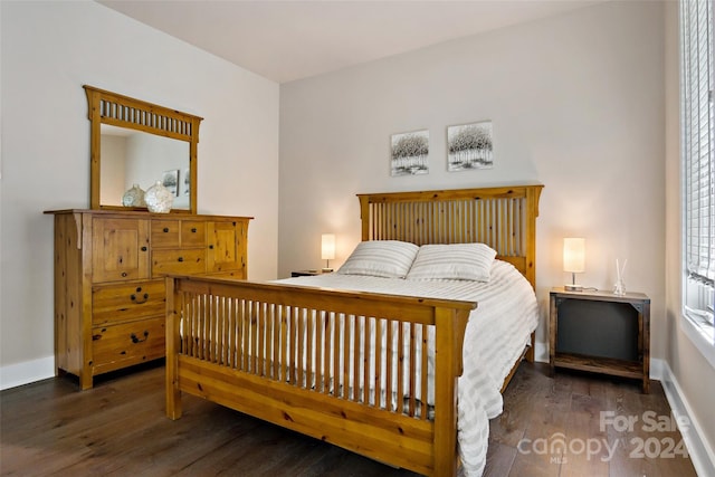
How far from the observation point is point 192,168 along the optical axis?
387 centimetres

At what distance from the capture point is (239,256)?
12.6ft

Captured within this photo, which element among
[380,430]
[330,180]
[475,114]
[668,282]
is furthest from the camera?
[330,180]

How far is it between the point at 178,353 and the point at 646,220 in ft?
10.9

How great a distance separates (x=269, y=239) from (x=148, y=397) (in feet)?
8.13

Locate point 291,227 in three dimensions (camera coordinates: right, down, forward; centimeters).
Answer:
(-79, -13, 480)

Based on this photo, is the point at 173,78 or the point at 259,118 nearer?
the point at 173,78

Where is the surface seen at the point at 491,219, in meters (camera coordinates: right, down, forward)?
(1.17, -0.17, 3.52)

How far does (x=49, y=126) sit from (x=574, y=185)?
399cm

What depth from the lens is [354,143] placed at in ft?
14.3

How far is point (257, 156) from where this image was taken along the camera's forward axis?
463 cm

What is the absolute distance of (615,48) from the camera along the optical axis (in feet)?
10.1

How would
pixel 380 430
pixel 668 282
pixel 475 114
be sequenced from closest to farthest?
pixel 380 430 → pixel 668 282 → pixel 475 114

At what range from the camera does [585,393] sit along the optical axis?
2.59m

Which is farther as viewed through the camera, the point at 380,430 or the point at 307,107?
the point at 307,107

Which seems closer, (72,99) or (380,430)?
(380,430)

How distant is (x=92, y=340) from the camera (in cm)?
270

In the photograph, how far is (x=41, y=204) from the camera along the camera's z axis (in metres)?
2.87

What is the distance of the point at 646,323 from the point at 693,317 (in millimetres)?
615

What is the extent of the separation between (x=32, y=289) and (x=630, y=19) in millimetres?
4786

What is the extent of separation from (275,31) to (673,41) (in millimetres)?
3004

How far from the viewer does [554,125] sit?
10.8 feet

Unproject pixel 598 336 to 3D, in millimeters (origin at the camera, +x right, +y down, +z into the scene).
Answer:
(1875, 766, 3131)
